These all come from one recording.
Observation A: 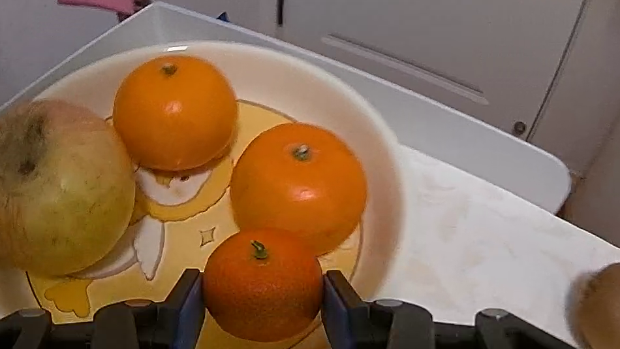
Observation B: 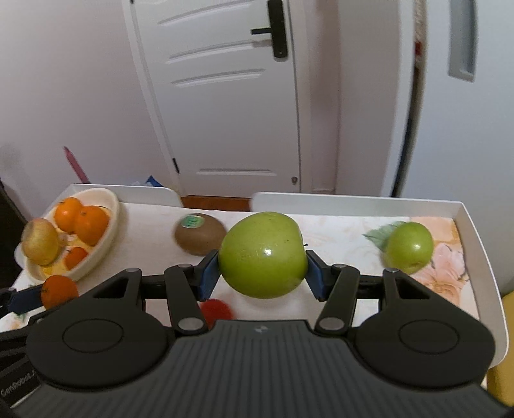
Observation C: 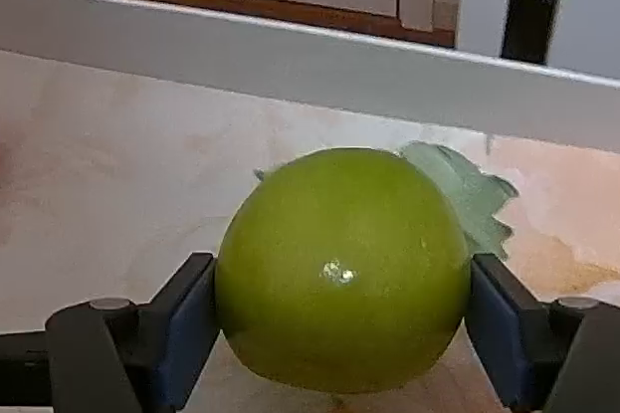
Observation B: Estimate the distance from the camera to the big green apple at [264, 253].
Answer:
4.2 inches
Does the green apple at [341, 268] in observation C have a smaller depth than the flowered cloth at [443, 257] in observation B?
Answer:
yes
